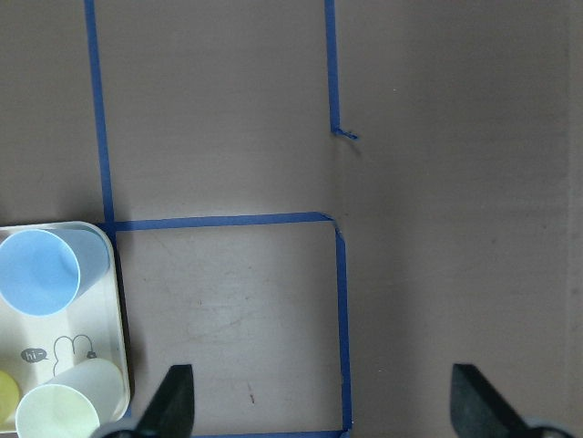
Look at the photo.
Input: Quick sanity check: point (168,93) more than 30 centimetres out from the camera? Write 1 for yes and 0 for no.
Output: 1
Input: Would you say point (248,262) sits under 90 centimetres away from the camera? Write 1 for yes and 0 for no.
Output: 1
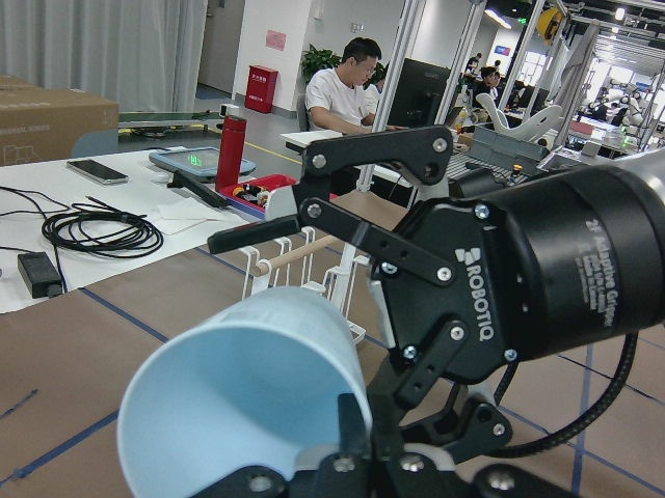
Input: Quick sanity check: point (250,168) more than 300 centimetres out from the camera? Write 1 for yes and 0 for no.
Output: 0
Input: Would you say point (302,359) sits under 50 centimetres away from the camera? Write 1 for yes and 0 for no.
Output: 1
